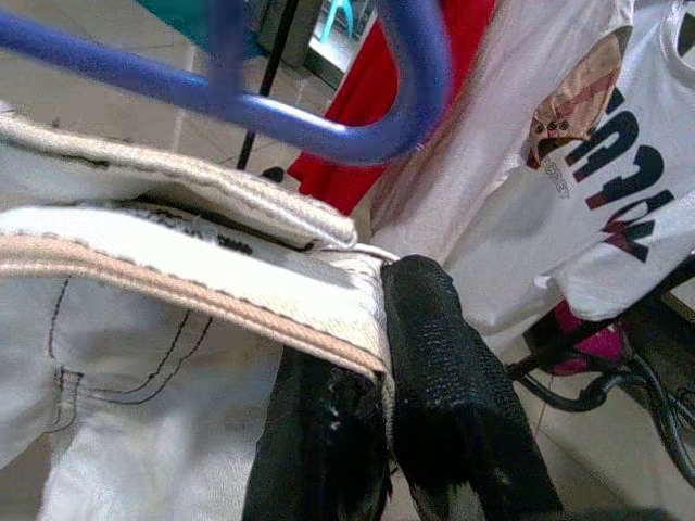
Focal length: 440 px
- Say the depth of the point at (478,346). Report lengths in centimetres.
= 6.6
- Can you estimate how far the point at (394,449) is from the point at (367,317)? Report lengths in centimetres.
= 1.9
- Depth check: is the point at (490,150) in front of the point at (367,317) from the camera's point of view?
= no
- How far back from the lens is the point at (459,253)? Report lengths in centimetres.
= 79.3
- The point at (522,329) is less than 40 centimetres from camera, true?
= no
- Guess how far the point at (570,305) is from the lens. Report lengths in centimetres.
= 63.0
